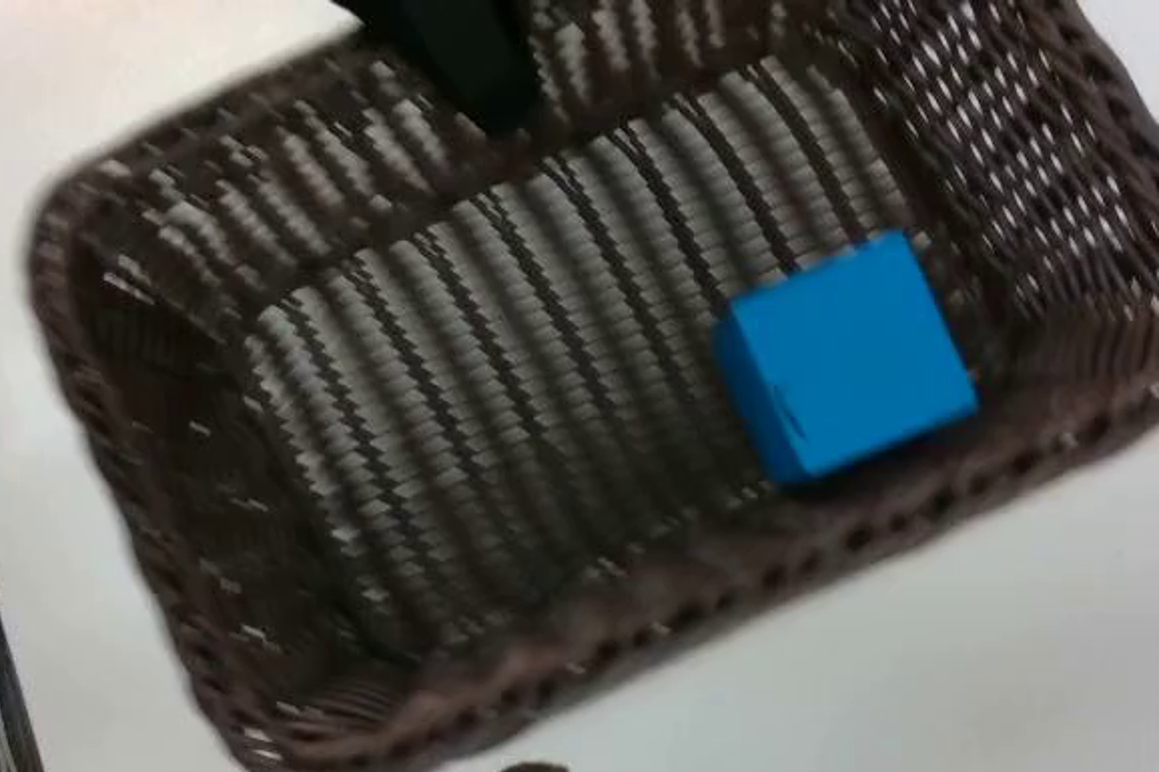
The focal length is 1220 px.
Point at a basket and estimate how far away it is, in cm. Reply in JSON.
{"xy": [381, 351], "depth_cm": 47.7}
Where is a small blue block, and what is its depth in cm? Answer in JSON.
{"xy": [841, 361], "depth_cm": 37.4}
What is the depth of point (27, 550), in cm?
48.1
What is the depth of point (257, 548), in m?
0.410
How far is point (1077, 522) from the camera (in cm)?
44.0
